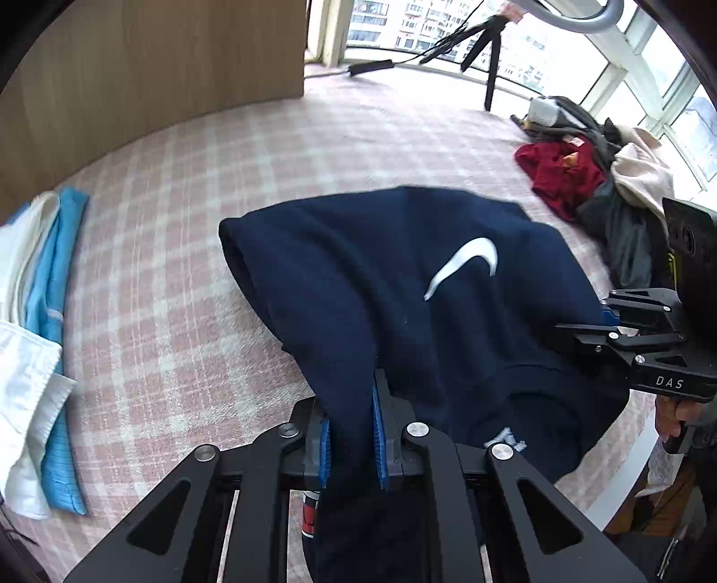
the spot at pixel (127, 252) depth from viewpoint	154 millimeters
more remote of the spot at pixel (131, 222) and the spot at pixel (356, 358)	the spot at pixel (131, 222)
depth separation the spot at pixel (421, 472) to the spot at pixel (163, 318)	85 millimeters
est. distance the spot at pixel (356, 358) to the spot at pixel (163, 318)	130 millimeters
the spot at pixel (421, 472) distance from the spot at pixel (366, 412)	36 millimeters
